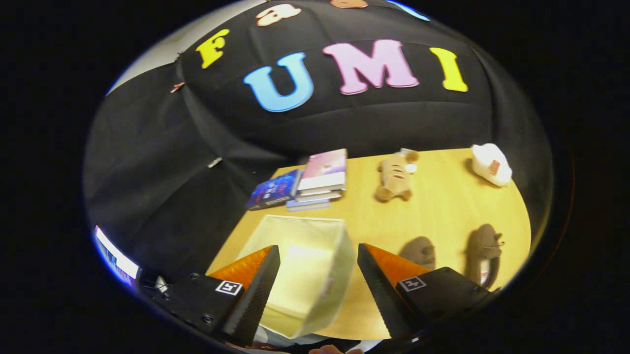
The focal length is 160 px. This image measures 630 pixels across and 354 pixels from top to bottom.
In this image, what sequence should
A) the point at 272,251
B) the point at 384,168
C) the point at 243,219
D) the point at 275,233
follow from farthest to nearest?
1. the point at 243,219
2. the point at 384,168
3. the point at 275,233
4. the point at 272,251

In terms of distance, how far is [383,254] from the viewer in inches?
4.44

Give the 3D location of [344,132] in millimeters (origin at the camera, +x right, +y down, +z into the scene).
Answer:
(121, -279, 732)

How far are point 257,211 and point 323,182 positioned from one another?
34.6 cm

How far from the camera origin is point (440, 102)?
489 mm

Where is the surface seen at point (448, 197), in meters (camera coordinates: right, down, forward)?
(0.406, 0.051, 0.387)

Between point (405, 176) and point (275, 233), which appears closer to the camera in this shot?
point (275, 233)

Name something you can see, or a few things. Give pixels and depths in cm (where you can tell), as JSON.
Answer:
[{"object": "dark blue book", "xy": [274, 190], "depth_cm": 63.0}, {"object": "pale cream storage box", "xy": [322, 246], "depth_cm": 38.0}, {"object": "white plush", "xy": [490, 163]}, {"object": "wooden table", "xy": [443, 206], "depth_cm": 37.2}, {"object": "tan plush toy", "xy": [395, 176], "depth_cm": 46.8}]

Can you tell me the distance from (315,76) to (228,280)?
764mm

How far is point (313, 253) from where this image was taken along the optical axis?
39.8 centimetres

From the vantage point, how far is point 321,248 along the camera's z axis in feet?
1.291

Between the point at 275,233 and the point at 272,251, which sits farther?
the point at 275,233

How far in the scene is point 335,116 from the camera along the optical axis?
0.678 m

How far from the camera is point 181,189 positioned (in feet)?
2.211

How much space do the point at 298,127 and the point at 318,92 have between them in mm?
229

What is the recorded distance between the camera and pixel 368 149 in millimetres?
765

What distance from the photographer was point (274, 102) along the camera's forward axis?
0.670 m

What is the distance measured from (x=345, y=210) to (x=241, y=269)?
44.5 cm
